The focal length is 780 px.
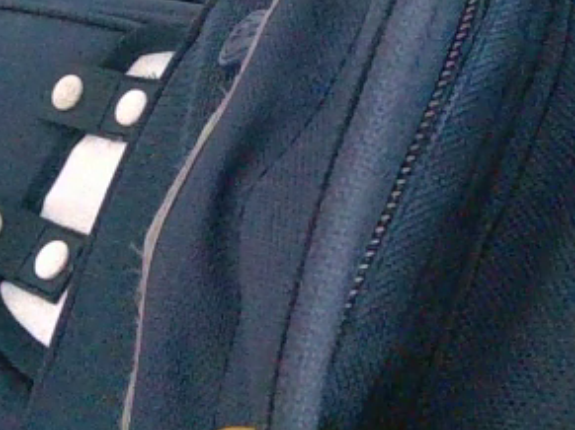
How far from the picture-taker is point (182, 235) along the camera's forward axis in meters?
0.13

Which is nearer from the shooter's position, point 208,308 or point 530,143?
point 530,143

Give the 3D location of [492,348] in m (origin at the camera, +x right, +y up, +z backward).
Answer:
(0.023, -0.015, -0.089)

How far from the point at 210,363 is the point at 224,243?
0.02 metres

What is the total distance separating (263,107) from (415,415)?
5.3 cm

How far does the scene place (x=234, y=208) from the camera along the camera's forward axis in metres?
0.12

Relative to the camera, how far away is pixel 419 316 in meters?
0.10

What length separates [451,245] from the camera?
0.10 m

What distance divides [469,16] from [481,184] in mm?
21

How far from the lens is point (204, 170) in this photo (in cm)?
12.8

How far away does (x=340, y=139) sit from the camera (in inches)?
3.55

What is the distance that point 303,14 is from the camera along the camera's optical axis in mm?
122

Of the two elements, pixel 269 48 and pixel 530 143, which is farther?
pixel 269 48

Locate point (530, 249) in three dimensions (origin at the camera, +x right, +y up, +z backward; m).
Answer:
(0.028, -0.004, -0.091)

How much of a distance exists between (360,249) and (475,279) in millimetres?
18

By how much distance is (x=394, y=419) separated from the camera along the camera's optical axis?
0.309ft

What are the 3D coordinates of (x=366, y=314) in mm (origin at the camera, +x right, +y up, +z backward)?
(9, -12, -91)

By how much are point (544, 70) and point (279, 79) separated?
0.133ft

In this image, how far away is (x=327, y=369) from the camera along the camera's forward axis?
8.1 centimetres

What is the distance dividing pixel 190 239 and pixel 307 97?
0.03m
